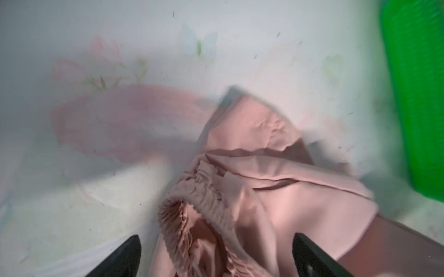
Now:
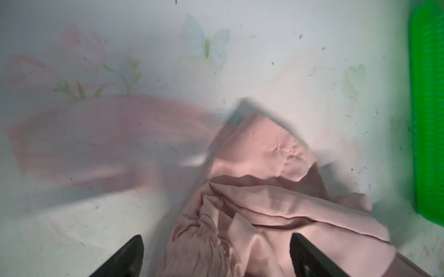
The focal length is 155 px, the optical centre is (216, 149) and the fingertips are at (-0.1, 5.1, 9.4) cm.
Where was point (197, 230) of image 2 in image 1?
[195, 179]
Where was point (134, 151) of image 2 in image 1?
[143, 129]
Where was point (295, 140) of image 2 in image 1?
[278, 116]
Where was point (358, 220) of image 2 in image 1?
[336, 178]
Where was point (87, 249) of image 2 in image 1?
[106, 209]
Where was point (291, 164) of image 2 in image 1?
[275, 137]
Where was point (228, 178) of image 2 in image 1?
[222, 151]
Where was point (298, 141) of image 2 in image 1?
[281, 117]
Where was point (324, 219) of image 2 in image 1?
[305, 178]
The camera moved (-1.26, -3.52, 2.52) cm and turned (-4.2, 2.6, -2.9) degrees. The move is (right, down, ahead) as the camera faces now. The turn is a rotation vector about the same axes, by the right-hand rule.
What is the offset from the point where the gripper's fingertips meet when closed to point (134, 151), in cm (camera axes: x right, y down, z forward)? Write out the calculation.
Match in image 1: (143, 129)
Lens distortion: small
With the camera's turn undone = (143, 129) rotated by (4.2, -2.6, 2.9) degrees = (135, 113)
Parallax in y = 113 - 151 = -38 px
Pixels from centre = 113 - 149 = -36 px
Depth = (focal length * move down - pixels from centre * move ahead) / parallax = (155 * (-3.52) - (-36) * 2.52) / (-38) = (-545.6 - (-90.72)) / (-38) = -454.88 / (-38) = 12.0 cm
Right of the camera = (x - centre x) * depth / focal length = (134 - 216) * 12.0 / 155 = -6.3 cm
Down from the camera = (y - centre y) * depth / focal length = (151 - 149) * 12.0 / 155 = 0.2 cm
From the fingertips = (right, down, depth) - fingertips = (-6.3, 0.2, 12.0) - (-0.1, 5.1, 9.4) = (-6.2, -4.9, 2.6) cm
Would closing now pinch that exact spot? no
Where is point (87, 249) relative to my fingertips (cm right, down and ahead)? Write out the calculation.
Match in image 1: (106, 209)
Lens distortion: small
With the camera's turn undone = (106, 209) rotated by (4.2, -2.6, 2.9) degrees = (95, 192)
Parallax in y = 192 - 249 = -57 px
Pixels from centre = 192 - 149 = 43 px
Depth = (focal length * move down - pixels from centre * move ahead) / parallax = (155 * (-3.52) - 43 * 2.52) / (-57) = (-545.6 - 108.36) / (-57) = -653.96 / (-57) = 11.5 cm
Right of the camera ~ -9.6 cm
Down from the camera ~ 7.0 cm
From the fingertips = (right, down, depth) - fingertips = (-9.6, 7.0, 11.5) - (-0.1, 5.1, 9.4) = (-9.5, 1.9, 2.1) cm
Would closing now pinch that exact spot? no
